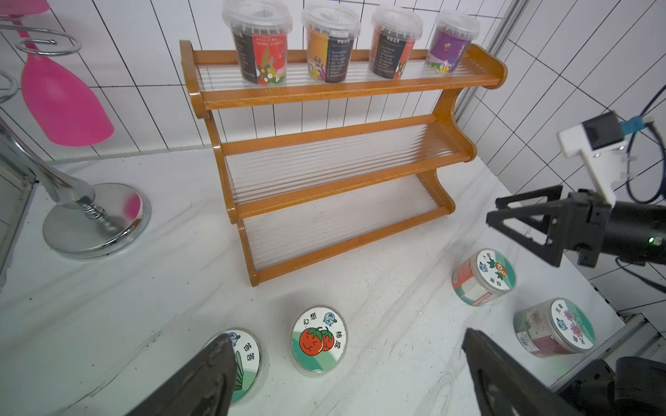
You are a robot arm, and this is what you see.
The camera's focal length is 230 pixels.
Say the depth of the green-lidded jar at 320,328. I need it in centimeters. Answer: 32.5
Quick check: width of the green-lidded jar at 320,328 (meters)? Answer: 0.075
